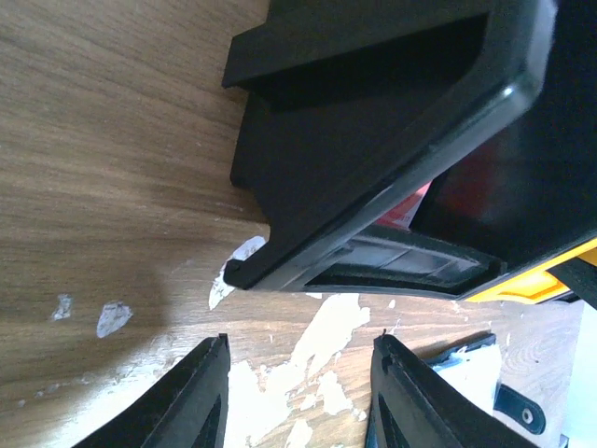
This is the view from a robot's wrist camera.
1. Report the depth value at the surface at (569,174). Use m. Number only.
0.135
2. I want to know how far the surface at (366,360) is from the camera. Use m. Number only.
0.172
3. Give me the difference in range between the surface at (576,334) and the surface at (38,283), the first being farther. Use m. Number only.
0.487
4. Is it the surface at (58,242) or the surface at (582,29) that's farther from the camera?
surface at (582,29)
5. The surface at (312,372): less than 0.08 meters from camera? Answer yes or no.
no
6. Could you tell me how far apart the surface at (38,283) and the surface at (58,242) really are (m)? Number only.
0.010
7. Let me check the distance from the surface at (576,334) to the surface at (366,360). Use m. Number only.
0.576
